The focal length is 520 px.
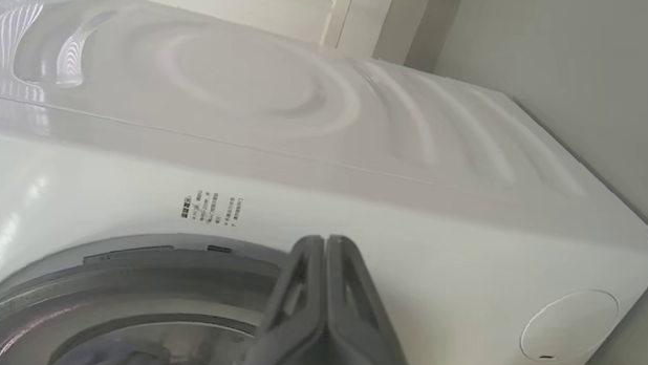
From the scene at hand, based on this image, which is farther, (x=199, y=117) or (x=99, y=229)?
(x=199, y=117)

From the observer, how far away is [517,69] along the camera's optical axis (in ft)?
2.963

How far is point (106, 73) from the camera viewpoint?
498 mm

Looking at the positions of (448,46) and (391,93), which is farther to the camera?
(448,46)

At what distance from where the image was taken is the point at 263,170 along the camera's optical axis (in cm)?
43.0

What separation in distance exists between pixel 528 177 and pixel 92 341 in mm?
494

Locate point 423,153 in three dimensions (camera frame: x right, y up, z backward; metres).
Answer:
(0.104, 0.031, -0.567)

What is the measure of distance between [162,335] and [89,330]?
65mm

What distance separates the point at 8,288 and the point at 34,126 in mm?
136

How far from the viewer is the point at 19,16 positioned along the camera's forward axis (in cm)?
55.8

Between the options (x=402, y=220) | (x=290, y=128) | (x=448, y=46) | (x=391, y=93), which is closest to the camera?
(x=402, y=220)

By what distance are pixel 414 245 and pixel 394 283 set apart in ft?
0.148

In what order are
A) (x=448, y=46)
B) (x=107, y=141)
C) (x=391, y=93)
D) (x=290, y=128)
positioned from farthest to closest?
(x=448, y=46) → (x=391, y=93) → (x=290, y=128) → (x=107, y=141)

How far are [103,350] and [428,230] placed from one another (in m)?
0.329

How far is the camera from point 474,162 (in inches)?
23.22

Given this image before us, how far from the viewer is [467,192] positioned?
0.510 metres

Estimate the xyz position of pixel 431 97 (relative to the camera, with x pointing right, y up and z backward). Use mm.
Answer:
(156, 127, -781)

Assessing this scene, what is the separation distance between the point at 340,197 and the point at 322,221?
2.6 cm

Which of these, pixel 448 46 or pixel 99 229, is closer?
pixel 99 229

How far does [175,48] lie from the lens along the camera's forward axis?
621 mm

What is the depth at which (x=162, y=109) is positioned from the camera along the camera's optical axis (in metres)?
0.467

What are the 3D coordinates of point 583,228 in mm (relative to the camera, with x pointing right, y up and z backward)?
(257, -46, -519)

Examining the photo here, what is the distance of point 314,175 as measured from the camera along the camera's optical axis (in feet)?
1.470
